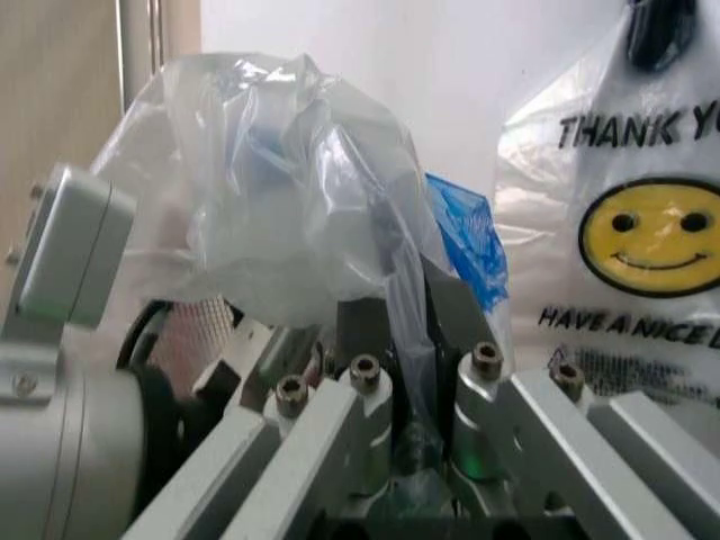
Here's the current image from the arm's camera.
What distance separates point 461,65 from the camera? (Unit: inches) 18.3 in or so.
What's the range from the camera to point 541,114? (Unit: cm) I'd say 40.0 cm.
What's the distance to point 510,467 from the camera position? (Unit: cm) Roughly 8.3 cm from the viewpoint.
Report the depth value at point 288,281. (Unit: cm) The camera is 13.5 cm from point 288,281.
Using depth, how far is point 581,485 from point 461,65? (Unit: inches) Around 18.6 in.
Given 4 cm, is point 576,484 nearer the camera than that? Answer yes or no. no
